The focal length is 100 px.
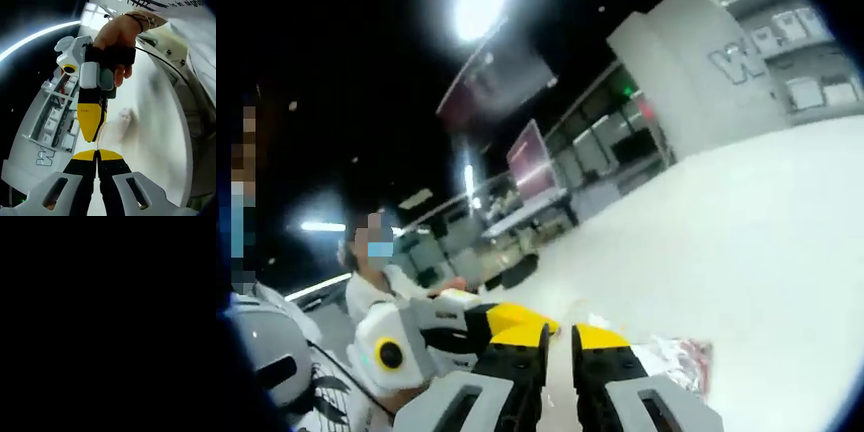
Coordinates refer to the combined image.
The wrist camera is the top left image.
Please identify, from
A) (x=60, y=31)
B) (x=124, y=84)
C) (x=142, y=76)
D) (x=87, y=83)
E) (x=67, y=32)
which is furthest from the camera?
(x=67, y=32)

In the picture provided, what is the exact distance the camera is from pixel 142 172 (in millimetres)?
127

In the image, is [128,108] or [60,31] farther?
[60,31]

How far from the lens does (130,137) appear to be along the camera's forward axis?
0.677ft

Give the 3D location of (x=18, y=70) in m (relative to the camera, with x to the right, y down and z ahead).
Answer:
(-2.366, -1.045, 1.547)

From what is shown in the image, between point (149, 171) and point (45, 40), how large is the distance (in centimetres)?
384.0

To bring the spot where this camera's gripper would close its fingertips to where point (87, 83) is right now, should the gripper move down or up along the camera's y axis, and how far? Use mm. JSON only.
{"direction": "up", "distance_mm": 80}

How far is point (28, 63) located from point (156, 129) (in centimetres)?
326.5

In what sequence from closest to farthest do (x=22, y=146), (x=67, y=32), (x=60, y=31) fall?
1. (x=22, y=146)
2. (x=60, y=31)
3. (x=67, y=32)

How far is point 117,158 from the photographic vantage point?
0.289ft

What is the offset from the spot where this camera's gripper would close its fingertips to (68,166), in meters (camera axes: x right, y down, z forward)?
(-0.016, 0.002, -0.055)

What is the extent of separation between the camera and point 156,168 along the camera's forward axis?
108mm

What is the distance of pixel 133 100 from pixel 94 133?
167mm

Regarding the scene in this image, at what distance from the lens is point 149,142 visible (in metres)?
0.147

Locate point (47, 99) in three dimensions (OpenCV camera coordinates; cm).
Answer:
(-177.4, -25.0, 239.1)

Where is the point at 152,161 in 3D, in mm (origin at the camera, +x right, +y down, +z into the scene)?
(73, 83, 121)

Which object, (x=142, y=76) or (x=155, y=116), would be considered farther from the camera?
(x=142, y=76)

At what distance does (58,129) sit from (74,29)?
4.487m

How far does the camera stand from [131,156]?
175mm

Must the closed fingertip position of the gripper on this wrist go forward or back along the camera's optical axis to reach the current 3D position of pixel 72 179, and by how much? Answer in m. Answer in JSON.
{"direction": "back", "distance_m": 0.072}

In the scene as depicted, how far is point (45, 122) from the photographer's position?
8.182ft

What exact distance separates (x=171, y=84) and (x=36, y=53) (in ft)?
11.377

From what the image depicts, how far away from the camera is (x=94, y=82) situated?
0.111 meters

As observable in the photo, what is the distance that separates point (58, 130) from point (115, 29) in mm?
3120

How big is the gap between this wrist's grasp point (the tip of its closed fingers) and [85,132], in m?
0.021

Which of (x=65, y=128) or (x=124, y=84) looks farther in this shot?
(x=65, y=128)

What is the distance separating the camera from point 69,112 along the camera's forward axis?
3.205 meters
